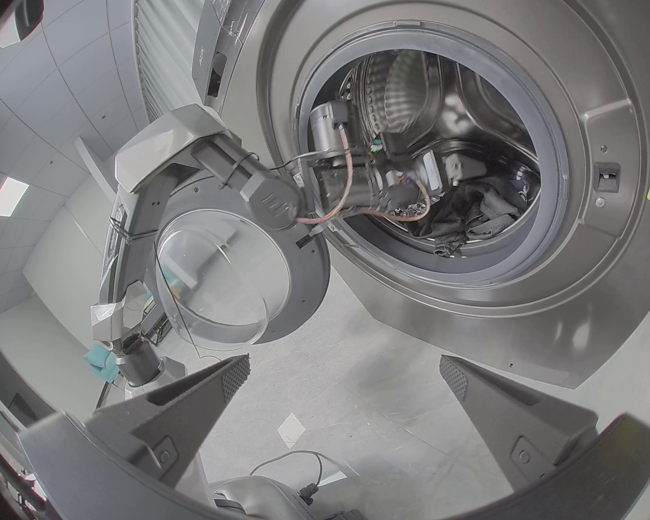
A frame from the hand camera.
Q: What is the distance between the camera and pixel 242,271?
A: ~39.8 centimeters
Q: Camera-wise, pixel 464,246 or pixel 379,233, which is closer?
A: pixel 464,246
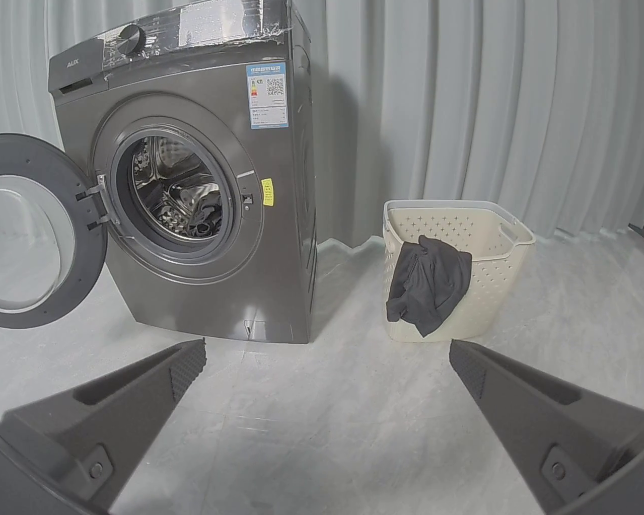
Q: What is the distance between the camera and pixel 294,343?
A: ~75.5 centimeters
Q: Camera-wise, pixel 392,343 or pixel 363,212, which is closer?
A: pixel 392,343
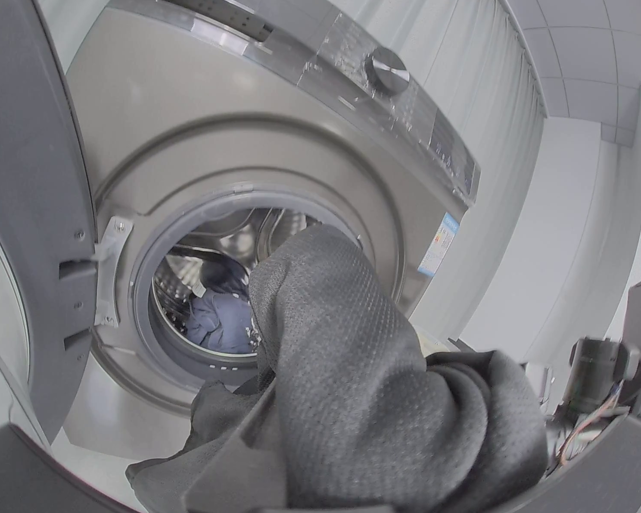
Q: What is the distance between the camera and pixel 153,208?
A: ~17.9 centimeters
Q: Camera-wise, pixel 477,344 or pixel 310,145, which is closer?
A: pixel 310,145
